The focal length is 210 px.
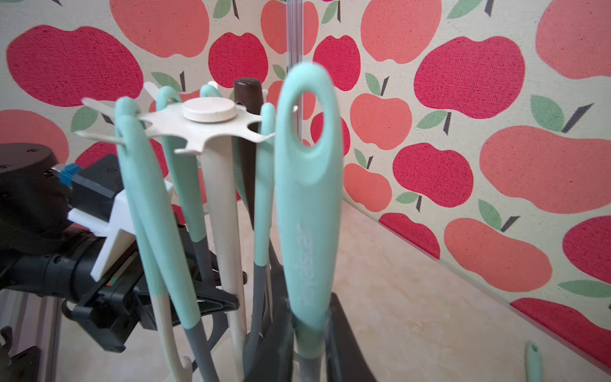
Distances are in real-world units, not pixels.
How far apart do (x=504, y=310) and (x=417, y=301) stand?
0.576 feet

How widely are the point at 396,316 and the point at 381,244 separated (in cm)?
18.4

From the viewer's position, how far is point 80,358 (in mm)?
365

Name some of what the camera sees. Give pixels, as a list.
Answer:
- spatula (307, 198)

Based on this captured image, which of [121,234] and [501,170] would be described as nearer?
[121,234]

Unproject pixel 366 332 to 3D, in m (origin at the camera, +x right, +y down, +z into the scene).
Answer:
(0.113, 0.264, 0.408)

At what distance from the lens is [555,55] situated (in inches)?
13.30

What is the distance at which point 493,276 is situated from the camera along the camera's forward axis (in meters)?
0.489

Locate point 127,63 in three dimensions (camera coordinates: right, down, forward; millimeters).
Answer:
(-392, -245, 466)

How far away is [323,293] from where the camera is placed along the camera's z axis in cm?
7.1

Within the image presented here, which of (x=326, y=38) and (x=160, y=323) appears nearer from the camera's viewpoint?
(x=160, y=323)

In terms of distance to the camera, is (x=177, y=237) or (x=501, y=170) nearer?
(x=177, y=237)

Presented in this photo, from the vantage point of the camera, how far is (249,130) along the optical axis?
12.3 cm

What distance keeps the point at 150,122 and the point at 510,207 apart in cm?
59.3

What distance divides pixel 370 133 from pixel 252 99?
0.533 m

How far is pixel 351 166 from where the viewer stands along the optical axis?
2.304 feet

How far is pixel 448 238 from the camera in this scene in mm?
539

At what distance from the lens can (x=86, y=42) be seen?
416 mm
